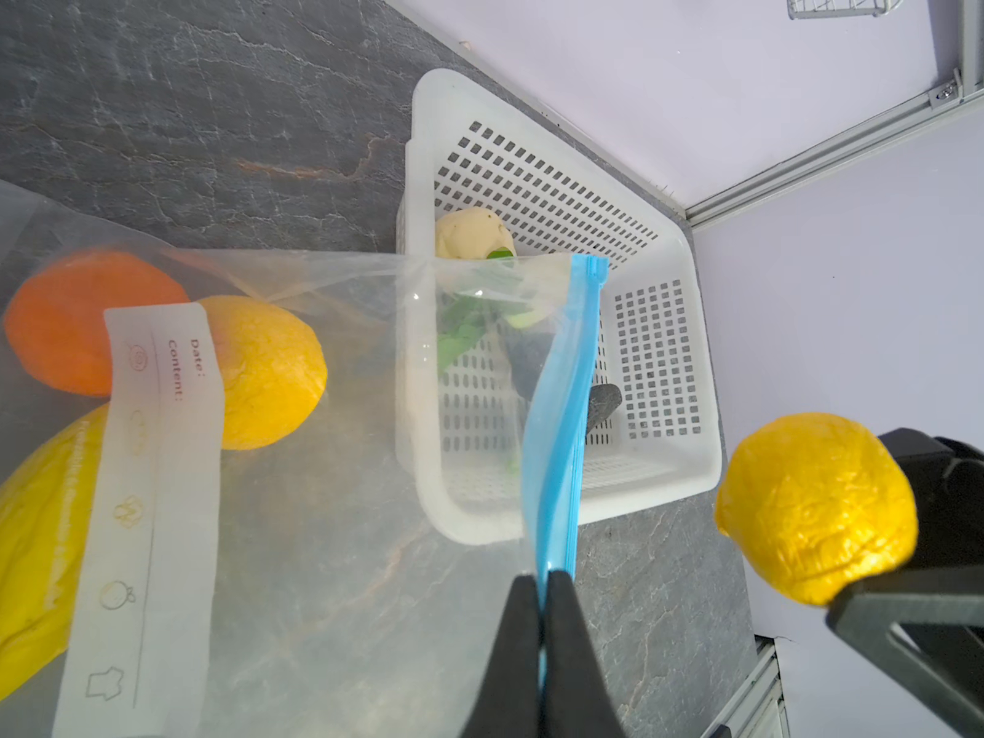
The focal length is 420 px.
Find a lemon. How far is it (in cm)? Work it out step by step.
Position in the image: (267, 371)
Endpoints: (258, 301), (279, 439)
Span in pixels = sqrt((279 - 258)**2 + (439 - 301)**2) = 140 px
Physical span ~ 6.3 cm
Distance = focal length * physical span / span in pixels = 420 * 6.3 / 140 = 18.9 cm
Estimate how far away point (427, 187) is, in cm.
22.9
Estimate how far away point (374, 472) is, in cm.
28.4
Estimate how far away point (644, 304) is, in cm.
48.7
